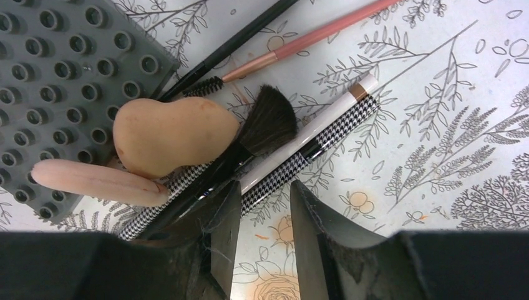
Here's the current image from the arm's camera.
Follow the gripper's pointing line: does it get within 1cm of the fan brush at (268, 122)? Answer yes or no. no
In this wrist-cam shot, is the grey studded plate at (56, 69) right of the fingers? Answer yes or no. no
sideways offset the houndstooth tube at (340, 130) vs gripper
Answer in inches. right: 1.5
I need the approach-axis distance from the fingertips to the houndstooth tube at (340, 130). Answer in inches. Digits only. 0.7
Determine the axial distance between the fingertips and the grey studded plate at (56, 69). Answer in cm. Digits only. 3.7
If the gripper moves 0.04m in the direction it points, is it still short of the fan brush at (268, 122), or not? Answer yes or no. no
